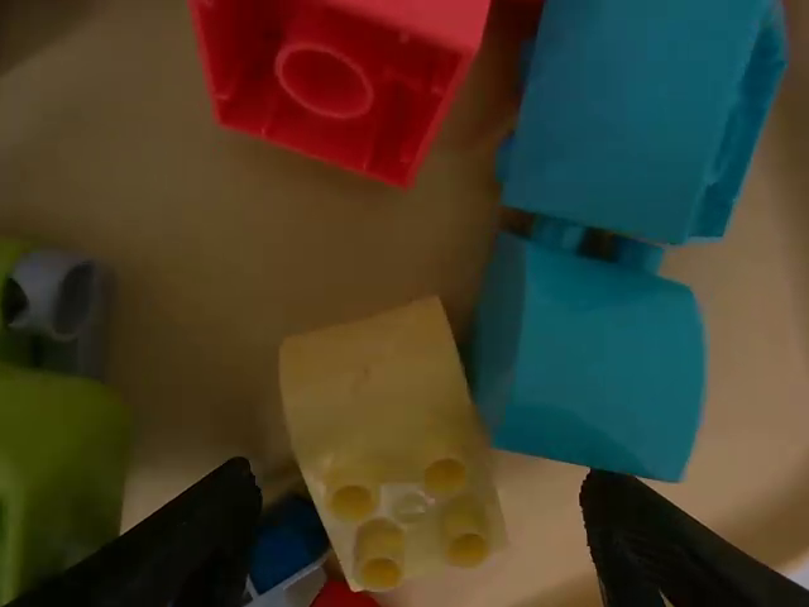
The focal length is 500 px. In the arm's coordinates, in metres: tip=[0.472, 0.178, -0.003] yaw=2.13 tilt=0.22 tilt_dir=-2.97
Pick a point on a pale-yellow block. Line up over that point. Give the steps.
Pale-yellow block: pixel (393, 436)
Going straight down, the gripper lands at: (417, 487)
Error right in the image ≈ -0.005 m
Error up in the image ≈ 0.013 m
Image right, in the arm's axes = (cos(yaw), sin(yaw)) = (cos(2.13), sin(2.13)) = (-0.531, 0.848)
Image up, in the arm's axes = (-sin(yaw), cos(yaw)) = (-0.848, -0.531)
Move = error right · image right + error up · image up = -0.005 · (-0.531, 0.848) + 0.013 · (-0.848, -0.531) = (-0.008, -0.011) m
New position = tip + move = (0.472, 0.178) + (-0.008, -0.011) = (0.464, 0.167) m
Length of the move = √((-0.008)² + (-0.011)²) = 0.014 m
Already lined up (within 0.02 m)? 0.014 < 0.02, so yes
